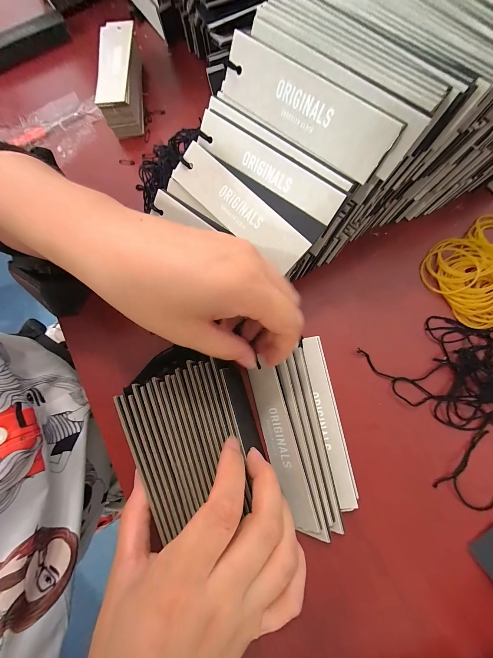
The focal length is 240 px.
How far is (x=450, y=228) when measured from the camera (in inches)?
9.09

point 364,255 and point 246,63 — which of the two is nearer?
point 246,63

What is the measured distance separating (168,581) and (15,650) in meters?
0.117

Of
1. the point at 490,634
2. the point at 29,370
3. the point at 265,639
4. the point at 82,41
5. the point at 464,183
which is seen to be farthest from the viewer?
the point at 82,41

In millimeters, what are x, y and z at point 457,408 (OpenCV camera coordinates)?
(170, 64, 192)

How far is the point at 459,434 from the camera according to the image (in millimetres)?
189

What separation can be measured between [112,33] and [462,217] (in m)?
0.442

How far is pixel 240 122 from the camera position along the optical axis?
176 millimetres

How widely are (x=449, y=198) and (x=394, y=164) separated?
5.21 inches

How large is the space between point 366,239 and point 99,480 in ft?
1.271

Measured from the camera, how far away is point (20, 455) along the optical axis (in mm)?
172

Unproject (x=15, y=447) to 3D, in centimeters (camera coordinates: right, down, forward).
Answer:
(-16.5, 8.5, 17.0)

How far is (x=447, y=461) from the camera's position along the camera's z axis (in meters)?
0.185

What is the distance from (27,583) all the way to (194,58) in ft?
1.753

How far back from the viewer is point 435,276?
0.219 metres

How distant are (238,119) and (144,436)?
0.243 m

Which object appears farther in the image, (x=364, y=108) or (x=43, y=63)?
(x=43, y=63)

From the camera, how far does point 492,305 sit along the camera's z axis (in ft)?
0.659

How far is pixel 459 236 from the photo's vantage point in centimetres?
22.9

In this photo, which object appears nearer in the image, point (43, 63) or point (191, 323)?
point (191, 323)

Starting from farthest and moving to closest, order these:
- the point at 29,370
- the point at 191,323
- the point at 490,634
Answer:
the point at 29,370, the point at 490,634, the point at 191,323

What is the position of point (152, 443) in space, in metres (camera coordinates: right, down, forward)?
(-0.068, 0.083, 0.173)

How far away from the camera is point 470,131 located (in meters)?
0.158
